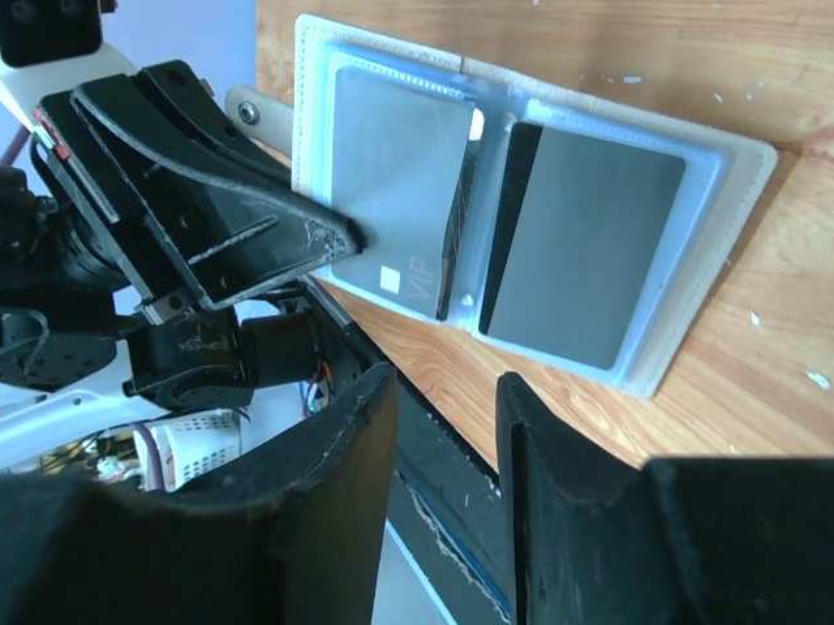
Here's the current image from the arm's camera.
Tell me if the grey card seen at x=402, y=126 is on the right or left side of the gripper as shown in the photo.
Left.
If the grey card seen at x=402, y=126 were picked up and set down at the card holder seen at x=547, y=205, which way would it have moved across the image: left or right?
Right.
The beige cover seen at x=751, y=155 doesn't move. Which way, right or left, does the grey card seen at x=402, y=126 need to travel in the image to reach it?
Right.
